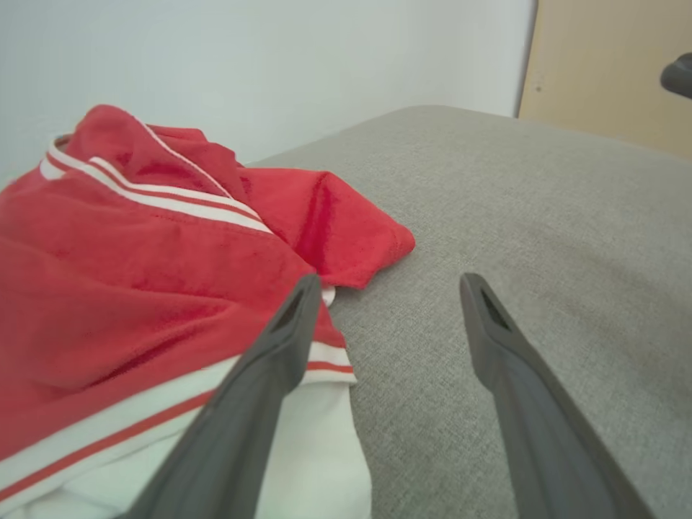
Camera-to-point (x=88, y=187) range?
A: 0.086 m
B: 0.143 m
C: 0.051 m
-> B
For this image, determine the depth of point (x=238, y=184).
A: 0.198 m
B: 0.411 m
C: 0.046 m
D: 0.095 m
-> A
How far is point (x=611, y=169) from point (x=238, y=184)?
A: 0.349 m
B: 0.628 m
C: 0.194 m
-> A
